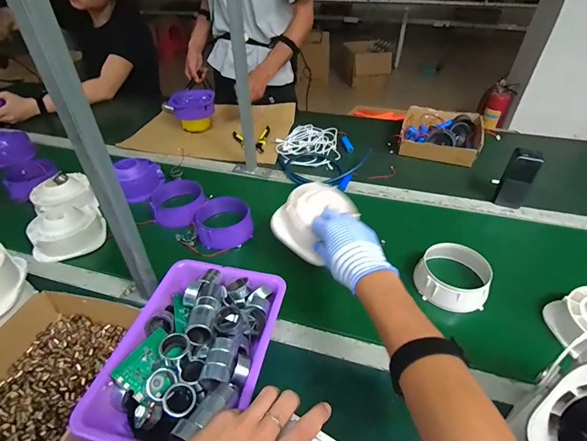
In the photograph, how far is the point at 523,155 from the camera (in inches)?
27.64

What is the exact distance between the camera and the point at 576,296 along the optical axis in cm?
55.1

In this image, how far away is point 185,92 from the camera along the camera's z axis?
105.8 cm

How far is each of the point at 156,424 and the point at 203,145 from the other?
0.873 meters

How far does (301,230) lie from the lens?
55.8cm

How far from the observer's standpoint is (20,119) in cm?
106.9

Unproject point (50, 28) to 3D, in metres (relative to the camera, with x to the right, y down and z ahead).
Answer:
(-0.244, -0.192, 0.334)

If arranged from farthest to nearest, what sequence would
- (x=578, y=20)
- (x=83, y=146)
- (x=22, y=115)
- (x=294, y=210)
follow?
(x=578, y=20), (x=22, y=115), (x=294, y=210), (x=83, y=146)

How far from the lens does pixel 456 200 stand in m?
0.803

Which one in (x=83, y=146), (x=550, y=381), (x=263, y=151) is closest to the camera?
(x=550, y=381)

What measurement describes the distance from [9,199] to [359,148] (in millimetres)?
915

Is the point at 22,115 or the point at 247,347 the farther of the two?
the point at 22,115

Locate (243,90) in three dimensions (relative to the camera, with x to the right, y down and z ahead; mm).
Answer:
(-119, -310, 790)

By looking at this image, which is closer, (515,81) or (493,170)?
(493,170)

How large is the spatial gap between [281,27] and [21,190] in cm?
84.1

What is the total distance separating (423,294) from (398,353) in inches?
11.78

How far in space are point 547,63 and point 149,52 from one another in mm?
2114

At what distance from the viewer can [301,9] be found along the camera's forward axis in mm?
965

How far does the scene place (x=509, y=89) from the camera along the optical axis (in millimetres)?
2116

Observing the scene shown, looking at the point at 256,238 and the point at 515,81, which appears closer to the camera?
the point at 256,238

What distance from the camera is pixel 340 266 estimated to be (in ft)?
1.472

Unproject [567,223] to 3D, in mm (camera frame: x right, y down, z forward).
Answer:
(615, 7, 746)

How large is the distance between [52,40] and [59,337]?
0.417 metres
